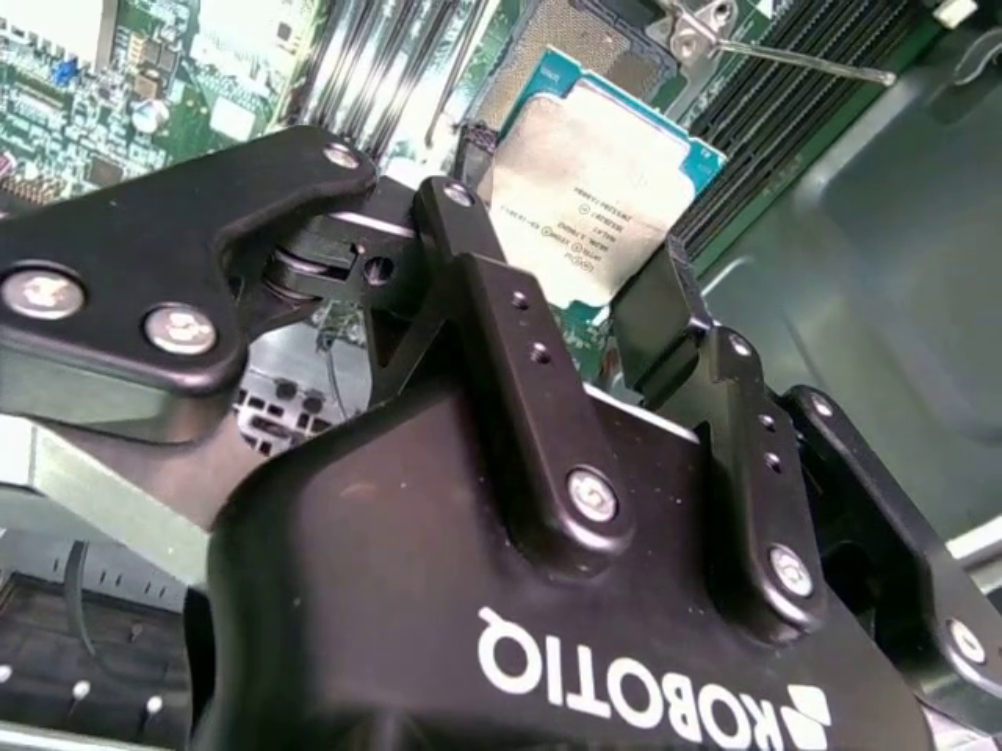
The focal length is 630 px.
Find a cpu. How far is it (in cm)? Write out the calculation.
Pixel: (605, 179)
Endpoints: (499, 141), (656, 244)
Span in pixels = √((656 − 499)² + (244 − 141)²) = 188 px
Real span ≈ 4.0 cm
Depth = focal length × real span / span in pixels = 630 × 4.0 / 188 = 13.4 cm
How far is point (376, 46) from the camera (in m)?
0.198
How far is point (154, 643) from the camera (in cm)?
28.7
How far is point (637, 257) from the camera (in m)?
0.136
